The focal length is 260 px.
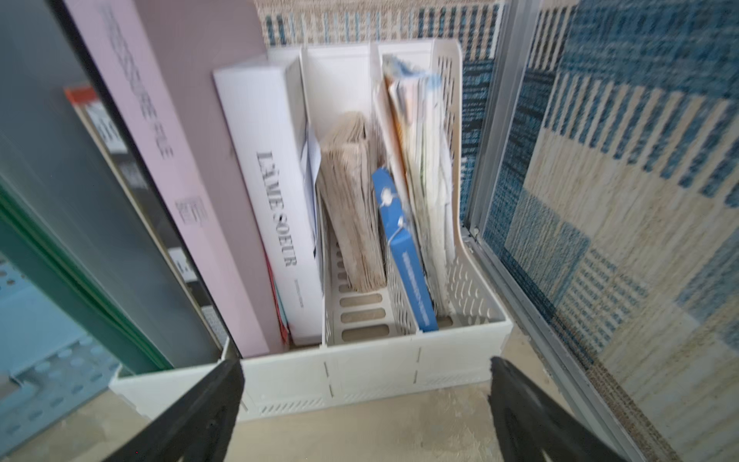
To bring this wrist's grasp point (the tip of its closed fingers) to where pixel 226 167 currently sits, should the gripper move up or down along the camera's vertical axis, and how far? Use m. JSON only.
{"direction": "up", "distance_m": 0.087}

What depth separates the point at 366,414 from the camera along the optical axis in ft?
0.838

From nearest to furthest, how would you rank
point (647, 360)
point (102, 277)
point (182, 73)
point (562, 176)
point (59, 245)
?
point (182, 73), point (59, 245), point (102, 277), point (647, 360), point (562, 176)

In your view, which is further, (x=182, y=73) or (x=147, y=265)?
(x=147, y=265)

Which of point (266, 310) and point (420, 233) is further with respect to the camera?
point (420, 233)

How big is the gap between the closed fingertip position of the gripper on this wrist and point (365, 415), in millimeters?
200

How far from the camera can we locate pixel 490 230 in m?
0.499

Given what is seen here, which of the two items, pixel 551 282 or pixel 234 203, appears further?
pixel 551 282

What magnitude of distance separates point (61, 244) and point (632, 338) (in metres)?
0.466

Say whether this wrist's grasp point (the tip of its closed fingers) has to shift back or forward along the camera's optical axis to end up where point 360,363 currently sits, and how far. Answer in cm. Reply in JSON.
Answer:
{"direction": "forward", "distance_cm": 12.9}

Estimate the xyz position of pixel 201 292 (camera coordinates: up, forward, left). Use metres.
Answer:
(-0.055, 0.242, 0.153)

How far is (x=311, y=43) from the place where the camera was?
364 millimetres

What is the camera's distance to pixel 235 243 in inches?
6.74

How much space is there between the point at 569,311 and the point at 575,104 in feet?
0.776

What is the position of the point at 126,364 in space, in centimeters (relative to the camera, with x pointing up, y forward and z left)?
(-9.5, 19.5, 18.0)

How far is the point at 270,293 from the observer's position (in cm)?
23.6

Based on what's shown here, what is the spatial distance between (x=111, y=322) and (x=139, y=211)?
75 mm

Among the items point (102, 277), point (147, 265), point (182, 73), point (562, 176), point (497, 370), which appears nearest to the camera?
point (497, 370)

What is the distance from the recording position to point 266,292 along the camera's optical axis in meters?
0.225

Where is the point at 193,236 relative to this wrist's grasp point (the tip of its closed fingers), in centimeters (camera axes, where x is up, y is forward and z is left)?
(4.7, 5.4, 10.0)

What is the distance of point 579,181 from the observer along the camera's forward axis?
302 millimetres

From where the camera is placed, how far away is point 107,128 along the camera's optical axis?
6.37 inches

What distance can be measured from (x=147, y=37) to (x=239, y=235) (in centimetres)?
10.5

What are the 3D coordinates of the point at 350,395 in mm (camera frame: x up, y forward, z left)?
(-152, 254, 14)

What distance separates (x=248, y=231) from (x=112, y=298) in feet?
0.313

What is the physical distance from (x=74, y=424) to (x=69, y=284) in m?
0.208

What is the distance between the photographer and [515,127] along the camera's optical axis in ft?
1.318
